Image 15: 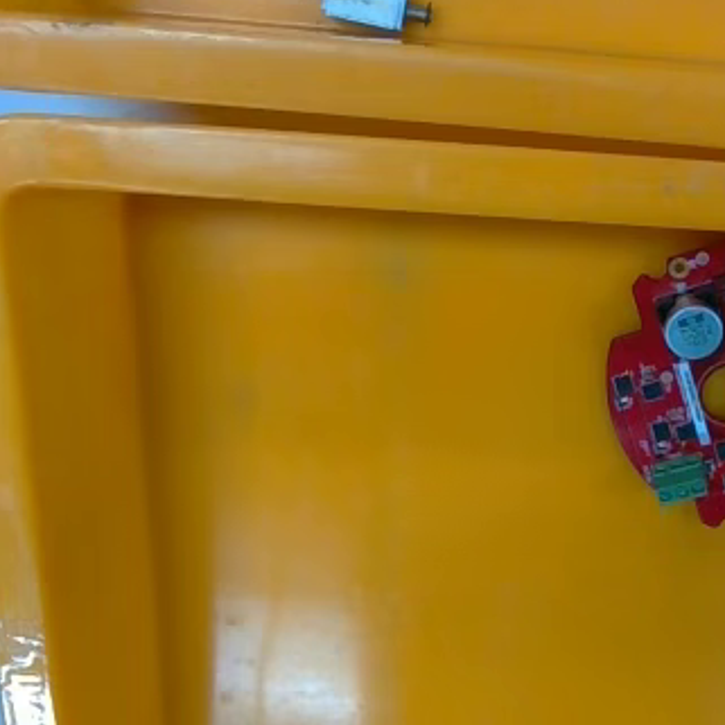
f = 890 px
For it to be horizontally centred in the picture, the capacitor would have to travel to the left.
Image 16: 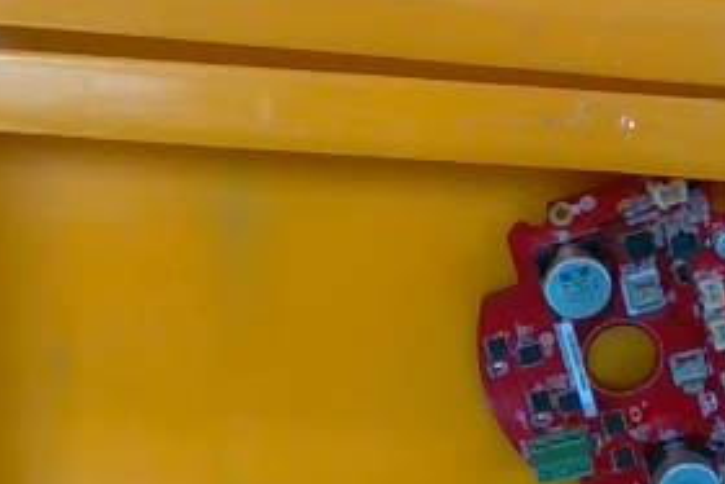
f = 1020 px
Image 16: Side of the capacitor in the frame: right.
